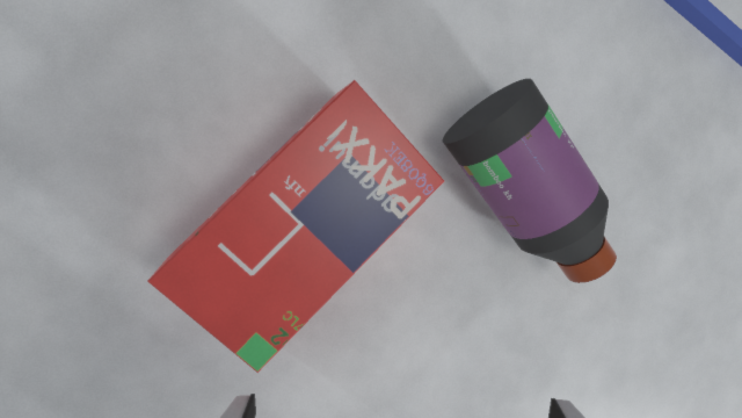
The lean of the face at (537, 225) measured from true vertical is 41°.
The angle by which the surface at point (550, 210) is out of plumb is 62°.
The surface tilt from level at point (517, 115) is 1°.
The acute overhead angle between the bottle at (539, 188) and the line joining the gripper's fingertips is 50°.
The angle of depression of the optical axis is 75°.
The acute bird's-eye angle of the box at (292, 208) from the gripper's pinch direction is 45°.
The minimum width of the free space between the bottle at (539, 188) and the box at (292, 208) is 1.9 cm.
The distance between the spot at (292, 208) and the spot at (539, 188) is 12.0 cm.
